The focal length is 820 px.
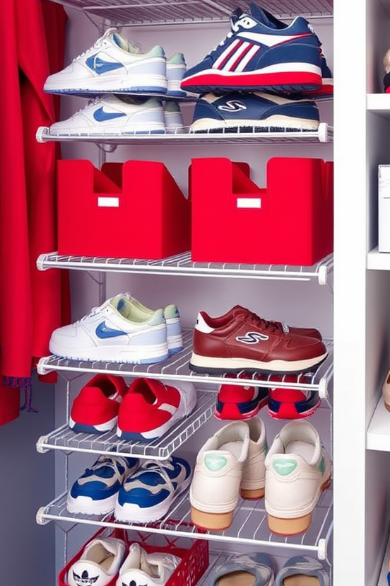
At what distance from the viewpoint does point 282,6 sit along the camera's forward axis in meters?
2.03

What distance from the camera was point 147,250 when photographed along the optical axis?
6.23 ft

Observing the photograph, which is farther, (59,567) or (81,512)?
(59,567)

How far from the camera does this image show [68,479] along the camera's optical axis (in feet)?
8.28

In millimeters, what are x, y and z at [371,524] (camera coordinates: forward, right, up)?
(1748, 374, -487)

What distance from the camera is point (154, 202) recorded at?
6.13 ft

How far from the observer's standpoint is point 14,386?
1958mm

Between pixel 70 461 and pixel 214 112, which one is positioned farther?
pixel 70 461

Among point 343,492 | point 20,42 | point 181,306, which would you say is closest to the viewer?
point 343,492

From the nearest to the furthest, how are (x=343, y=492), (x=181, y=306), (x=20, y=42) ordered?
(x=343, y=492) < (x=20, y=42) < (x=181, y=306)

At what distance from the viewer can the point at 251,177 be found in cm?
222

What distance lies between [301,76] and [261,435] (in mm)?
889

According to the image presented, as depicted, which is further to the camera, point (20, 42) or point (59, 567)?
point (59, 567)

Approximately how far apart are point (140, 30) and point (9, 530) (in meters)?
1.42

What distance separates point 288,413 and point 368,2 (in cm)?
91

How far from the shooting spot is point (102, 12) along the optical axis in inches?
84.0

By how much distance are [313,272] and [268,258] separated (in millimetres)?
112

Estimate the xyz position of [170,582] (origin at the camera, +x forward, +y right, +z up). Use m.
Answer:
(2.02, -0.06, -0.69)

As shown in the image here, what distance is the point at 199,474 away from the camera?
183cm

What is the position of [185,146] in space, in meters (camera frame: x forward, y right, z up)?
(2.25, -0.03, 0.40)

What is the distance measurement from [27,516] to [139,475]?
523 millimetres

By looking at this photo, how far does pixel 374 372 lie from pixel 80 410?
2.28 feet

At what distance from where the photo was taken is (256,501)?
230 centimetres
